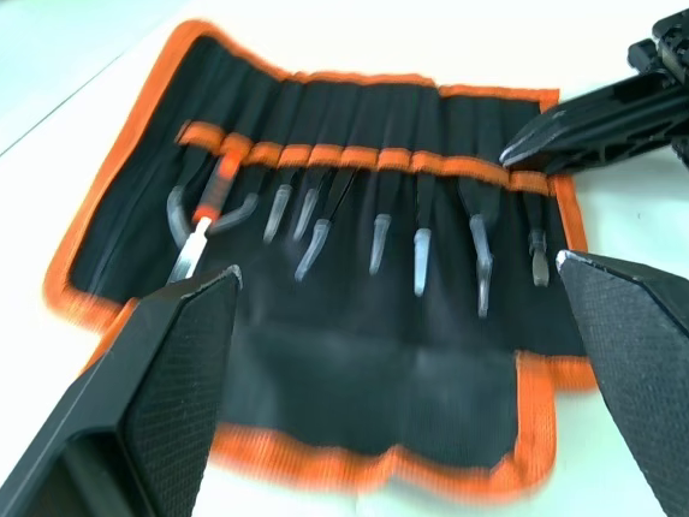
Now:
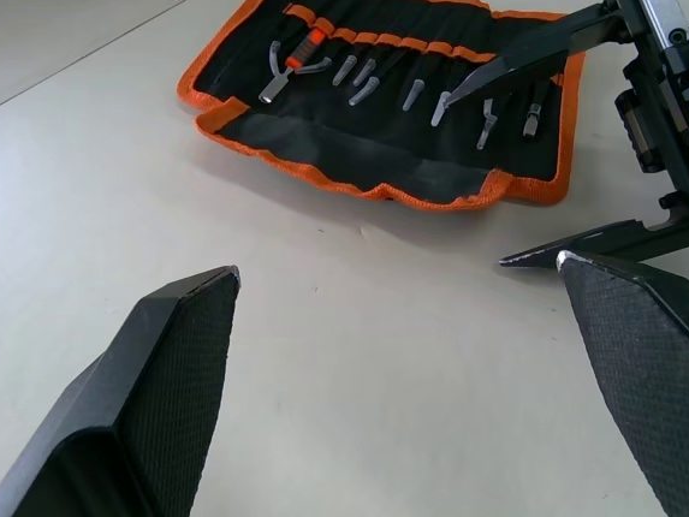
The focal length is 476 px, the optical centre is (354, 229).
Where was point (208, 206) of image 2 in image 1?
out of view
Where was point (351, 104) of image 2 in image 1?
[300, 277]
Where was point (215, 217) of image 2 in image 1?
out of view
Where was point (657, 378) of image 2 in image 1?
on the gripper
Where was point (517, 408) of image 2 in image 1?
out of view
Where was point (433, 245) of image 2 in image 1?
out of view
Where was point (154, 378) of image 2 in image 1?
on the gripper
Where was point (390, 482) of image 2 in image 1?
out of view
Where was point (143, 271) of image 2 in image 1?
out of view
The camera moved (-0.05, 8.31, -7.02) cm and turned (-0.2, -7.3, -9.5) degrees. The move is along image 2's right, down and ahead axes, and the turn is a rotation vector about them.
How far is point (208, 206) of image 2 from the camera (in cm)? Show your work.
In image 1: out of view, so can't triangulate
Estimated depth ≈ 20.7 cm
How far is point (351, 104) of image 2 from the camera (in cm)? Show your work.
In image 1: (300, 277)
Lens distortion: small
Corrected for the turn = (300, 277) rotated by (0.2, 7.3, 9.5) degrees = (354, 270)
Shift in y = 270 − 104 = 166 px
Pixels from centre = 270 − 229 = 41 px
Depth = (focal length × move down − pixels from centre × move ahead) ÷ shift = (476 × 8.31 − 41 × (-7.02)) ÷ 166 = (3955.56 − (-287.82)) ÷ 166 = 4243.38 ÷ 166 = 25.6 cm
